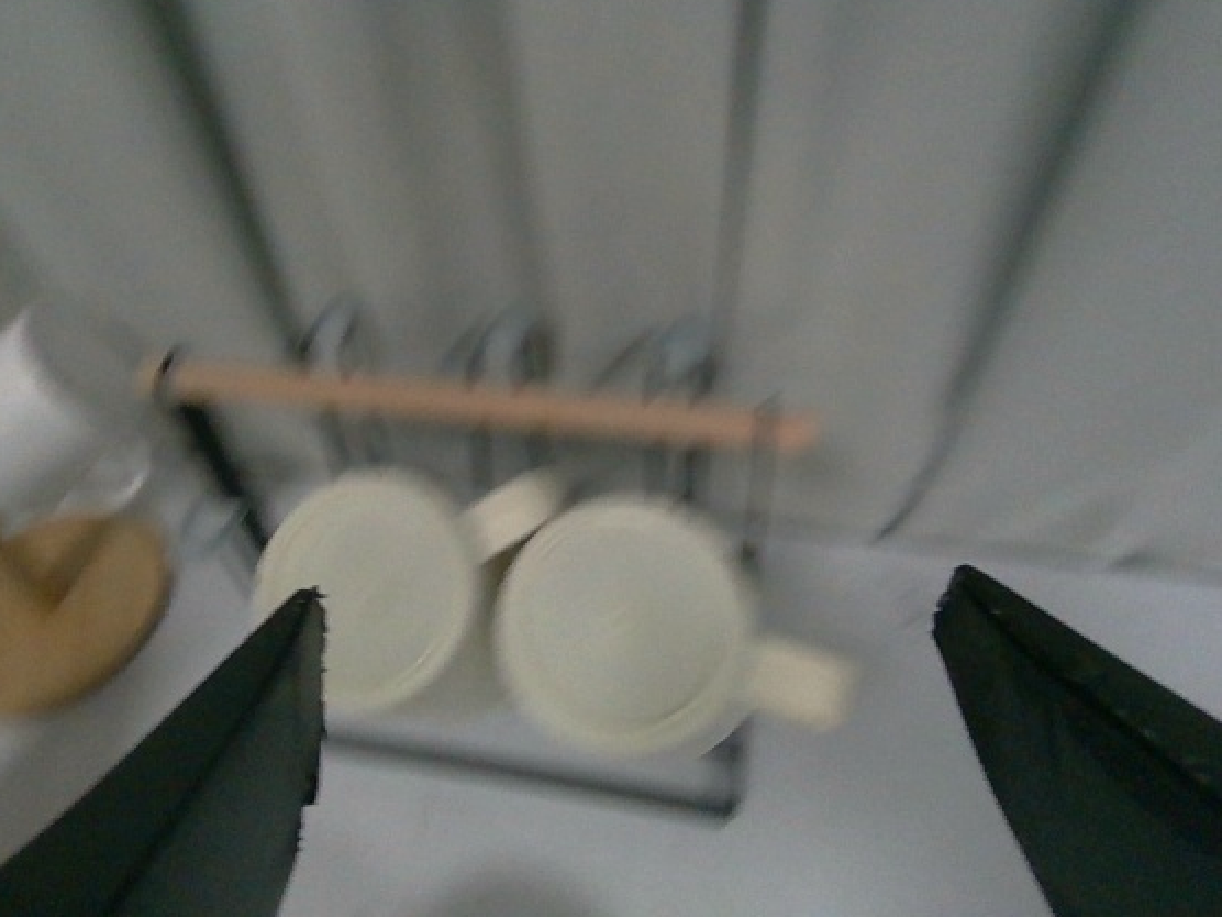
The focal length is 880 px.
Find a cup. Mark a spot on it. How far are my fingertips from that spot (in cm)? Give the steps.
Where the fingertips would meet: at (590, 596), depth ≈ 10.0 cm
Cup: at (636, 652), depth ≈ 25.1 cm
Forward = object depth - fingertip depth = 25.1 - 10.0 = 15.1 cm
Right of the fingertips ≈ 2.5 cm
Down from the fingertips ≈ 5.0 cm
Total distance = sqrt(forward^2 + right^2 + down^2) = sqrt(15.1^2 + 2.5^2 + 5.0^2) = 16.1 cm
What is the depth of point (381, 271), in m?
0.338
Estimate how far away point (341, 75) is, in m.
0.280
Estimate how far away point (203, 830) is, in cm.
7.0
